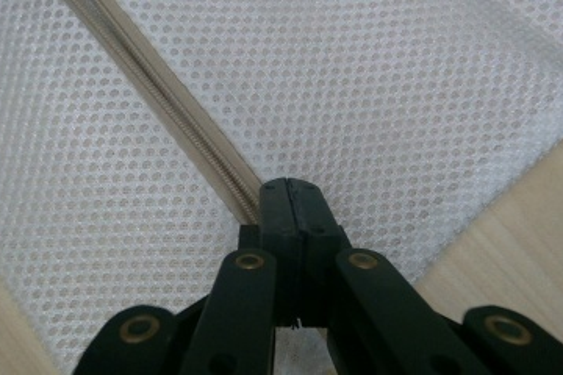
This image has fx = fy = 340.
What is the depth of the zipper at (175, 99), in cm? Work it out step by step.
Physical span ~ 1.4 cm
Endpoints: (156, 114), (187, 90)
Span in pixels = sqrt((187 - 156)**2 + (114 - 90)**2) = 39 px
Depth = focal length * physical span / span in pixels = 340 * 1.4 / 39 = 12.2 cm
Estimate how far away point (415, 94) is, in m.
0.108
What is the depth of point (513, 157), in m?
0.115
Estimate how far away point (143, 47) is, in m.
0.127
